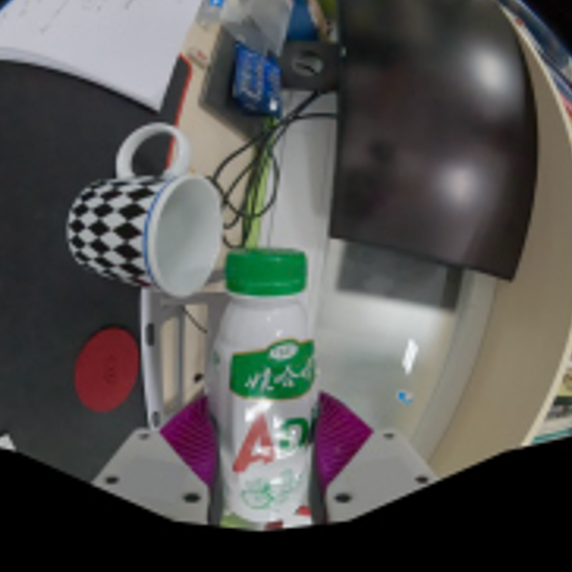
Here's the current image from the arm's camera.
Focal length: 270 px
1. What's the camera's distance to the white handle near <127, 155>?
Around 16.2 cm
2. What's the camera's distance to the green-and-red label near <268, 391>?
Around 10.1 cm
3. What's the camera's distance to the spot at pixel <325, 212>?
Around 43.8 cm
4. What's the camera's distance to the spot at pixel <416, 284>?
Around 43.6 cm
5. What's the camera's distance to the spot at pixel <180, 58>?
Around 19.6 cm
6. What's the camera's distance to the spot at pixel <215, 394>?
Around 10.9 cm
